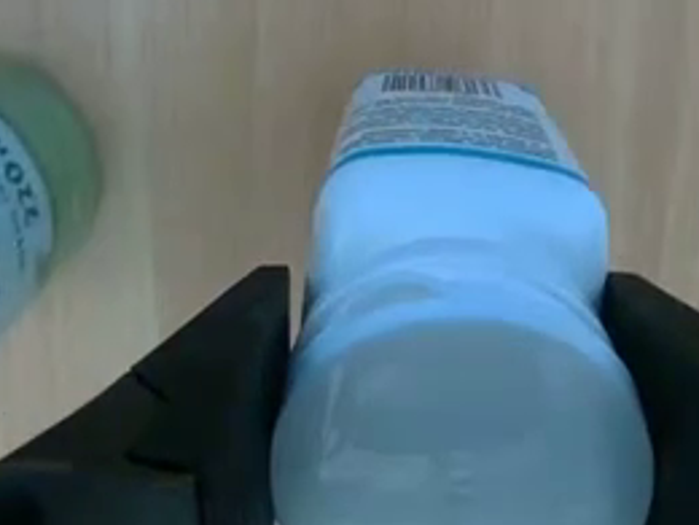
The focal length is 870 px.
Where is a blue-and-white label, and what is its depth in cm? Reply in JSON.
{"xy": [423, 114], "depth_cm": 12.1}
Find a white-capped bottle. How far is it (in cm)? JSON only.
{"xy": [461, 445], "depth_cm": 8.7}
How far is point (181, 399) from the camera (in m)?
0.071
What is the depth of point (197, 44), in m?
0.167
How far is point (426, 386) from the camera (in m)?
0.085
